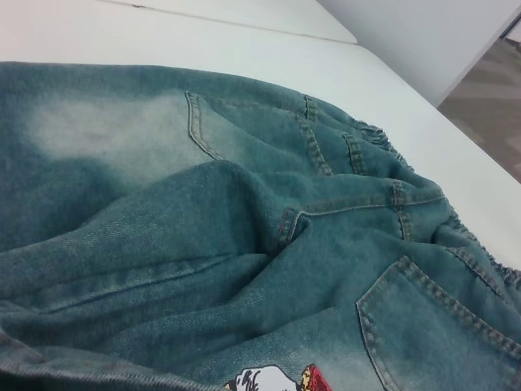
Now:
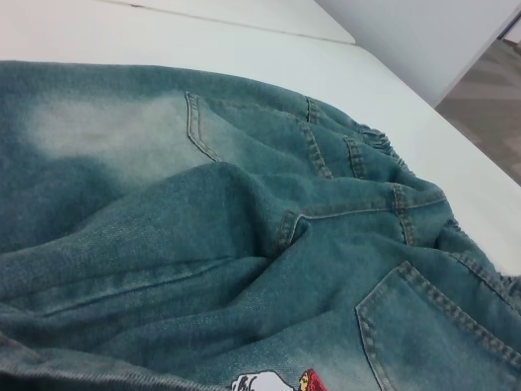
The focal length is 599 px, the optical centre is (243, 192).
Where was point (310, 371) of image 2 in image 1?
[312, 366]
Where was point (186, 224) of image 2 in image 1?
[187, 222]
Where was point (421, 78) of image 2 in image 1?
[420, 75]
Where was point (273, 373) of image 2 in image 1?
[276, 368]
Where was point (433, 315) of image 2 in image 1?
[433, 310]
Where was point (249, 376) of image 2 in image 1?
[253, 370]
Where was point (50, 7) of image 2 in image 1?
[50, 8]
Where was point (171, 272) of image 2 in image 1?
[173, 269]
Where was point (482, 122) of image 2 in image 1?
[480, 118]
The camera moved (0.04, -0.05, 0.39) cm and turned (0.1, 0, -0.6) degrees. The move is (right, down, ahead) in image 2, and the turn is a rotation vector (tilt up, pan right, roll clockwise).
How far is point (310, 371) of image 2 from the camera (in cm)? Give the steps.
In image 1: (312, 366)
Lens distortion: small
With the camera's turn undone = (312, 366) rotated by (-0.1, 0, 0.6) degrees = (310, 368)
Disparity in y = 368 - 371 = -3 px, too small to triangulate
Depth by eye: about 30.4 cm
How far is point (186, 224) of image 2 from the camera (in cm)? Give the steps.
In image 1: (187, 222)
Lens distortion: small
With the camera's turn undone = (187, 222) rotated by (-0.1, 0, 0.6) degrees = (187, 222)
Disparity in y = 222 - 224 = -2 px, too small to triangulate
Depth by eye: about 31.4 cm
